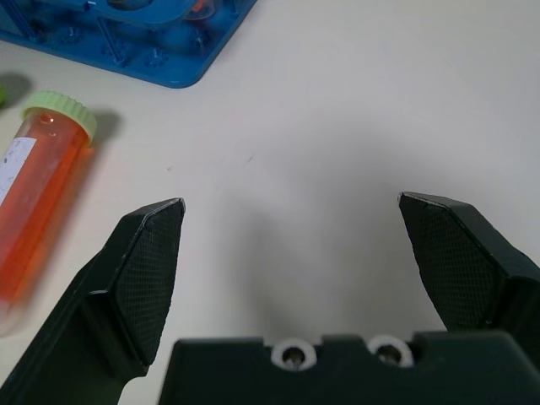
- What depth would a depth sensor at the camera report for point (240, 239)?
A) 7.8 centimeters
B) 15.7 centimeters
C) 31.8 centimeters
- B)
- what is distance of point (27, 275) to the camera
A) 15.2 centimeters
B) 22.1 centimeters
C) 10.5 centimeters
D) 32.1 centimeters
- A)
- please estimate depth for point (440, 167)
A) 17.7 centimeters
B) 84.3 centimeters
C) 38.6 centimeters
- A)
